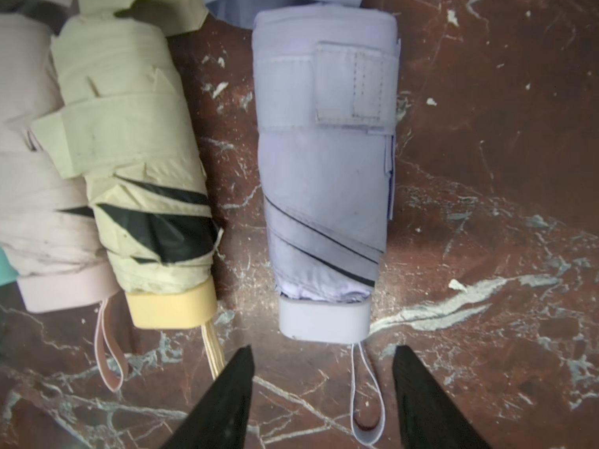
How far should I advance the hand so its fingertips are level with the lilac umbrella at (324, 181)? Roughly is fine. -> roughly 2 inches
